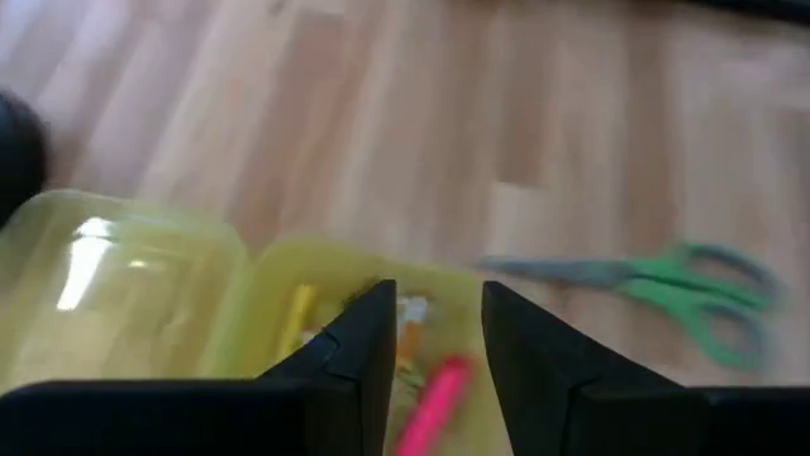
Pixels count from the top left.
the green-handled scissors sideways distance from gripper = 0.15 m to the right
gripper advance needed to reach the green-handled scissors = 0.13 m
